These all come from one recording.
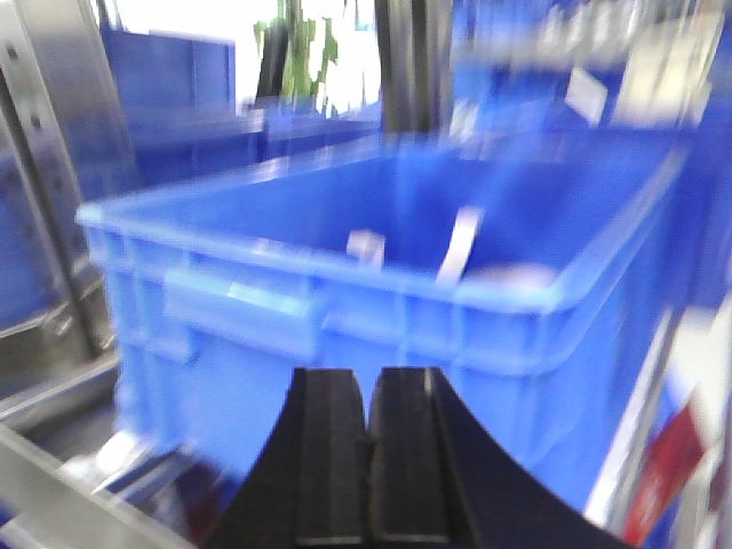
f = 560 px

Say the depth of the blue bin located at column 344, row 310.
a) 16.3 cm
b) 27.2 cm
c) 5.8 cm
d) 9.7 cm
b
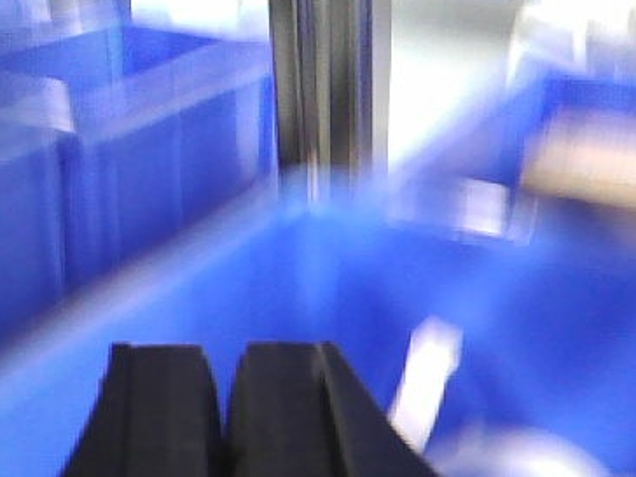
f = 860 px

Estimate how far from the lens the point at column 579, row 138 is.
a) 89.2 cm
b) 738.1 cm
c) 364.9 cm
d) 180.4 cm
a
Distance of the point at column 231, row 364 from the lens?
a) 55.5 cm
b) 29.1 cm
a
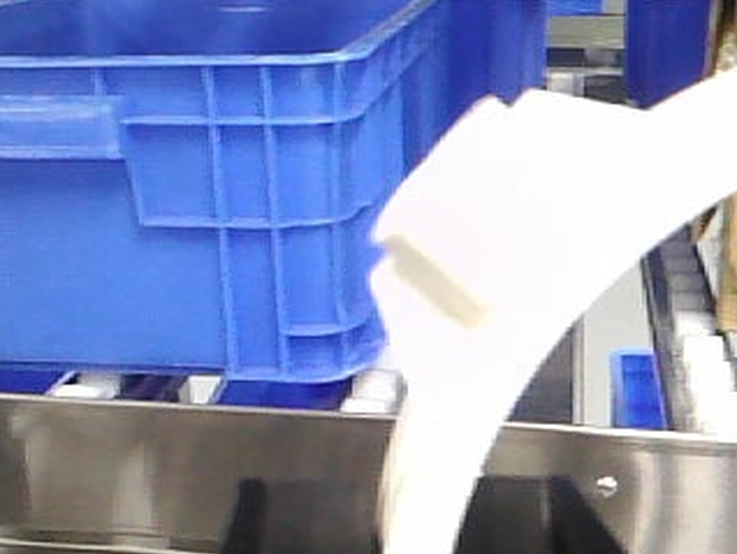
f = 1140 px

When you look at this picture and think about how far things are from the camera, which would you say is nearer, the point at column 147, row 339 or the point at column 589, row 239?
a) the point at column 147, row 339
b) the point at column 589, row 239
b
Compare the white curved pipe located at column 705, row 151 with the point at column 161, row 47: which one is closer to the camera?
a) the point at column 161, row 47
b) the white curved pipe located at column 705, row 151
b
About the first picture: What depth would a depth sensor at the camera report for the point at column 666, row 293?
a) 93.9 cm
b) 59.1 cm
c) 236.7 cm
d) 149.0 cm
b
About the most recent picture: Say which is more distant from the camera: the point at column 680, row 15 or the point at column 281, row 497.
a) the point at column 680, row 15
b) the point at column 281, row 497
a
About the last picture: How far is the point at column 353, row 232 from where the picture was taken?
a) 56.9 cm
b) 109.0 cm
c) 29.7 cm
a
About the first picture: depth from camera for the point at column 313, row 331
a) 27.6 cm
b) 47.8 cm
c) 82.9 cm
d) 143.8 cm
a
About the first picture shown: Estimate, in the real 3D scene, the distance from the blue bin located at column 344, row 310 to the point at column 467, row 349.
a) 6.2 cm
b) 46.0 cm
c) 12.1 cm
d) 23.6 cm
a
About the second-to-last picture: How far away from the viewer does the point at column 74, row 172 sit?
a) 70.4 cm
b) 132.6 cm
a
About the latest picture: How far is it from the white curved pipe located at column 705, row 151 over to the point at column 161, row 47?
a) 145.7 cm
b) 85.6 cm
b
